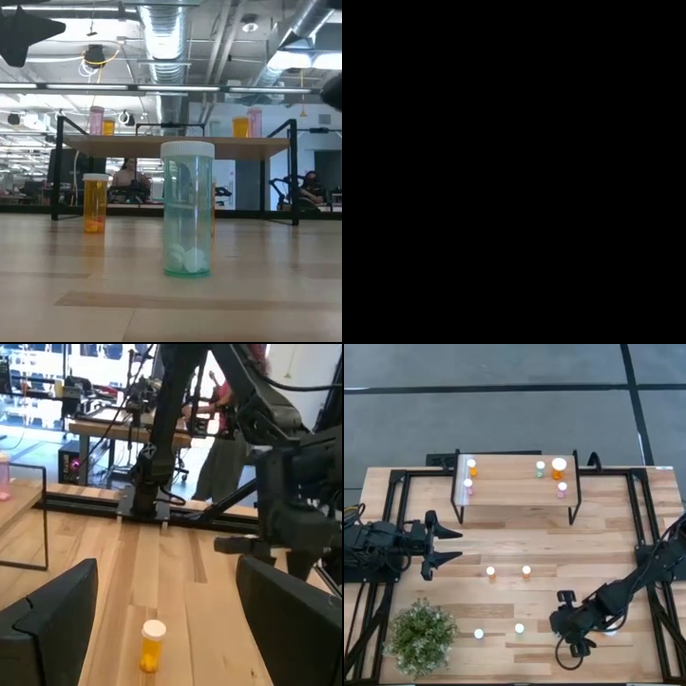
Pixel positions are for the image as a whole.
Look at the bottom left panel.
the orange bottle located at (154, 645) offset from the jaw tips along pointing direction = 7.2 in
